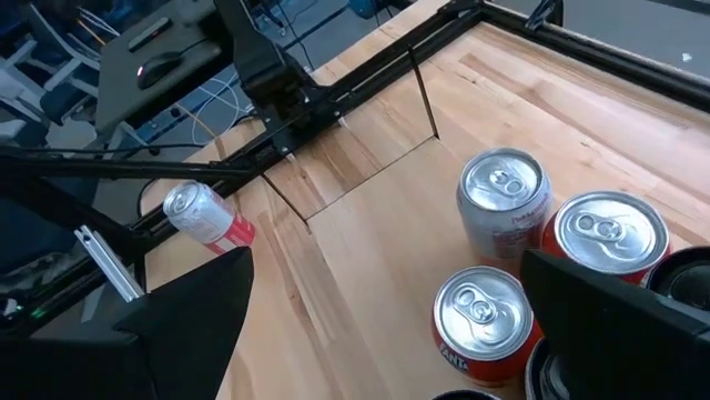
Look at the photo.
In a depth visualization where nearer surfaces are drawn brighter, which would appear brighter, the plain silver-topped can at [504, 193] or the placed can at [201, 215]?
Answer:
The plain silver-topped can.
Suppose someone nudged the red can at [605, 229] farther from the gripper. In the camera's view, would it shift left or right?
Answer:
Right.
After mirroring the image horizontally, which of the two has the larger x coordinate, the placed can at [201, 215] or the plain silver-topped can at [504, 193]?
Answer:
The placed can.
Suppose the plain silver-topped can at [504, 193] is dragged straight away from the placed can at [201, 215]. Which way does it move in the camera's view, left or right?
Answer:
Right.
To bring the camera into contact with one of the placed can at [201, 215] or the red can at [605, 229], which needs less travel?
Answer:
The red can.
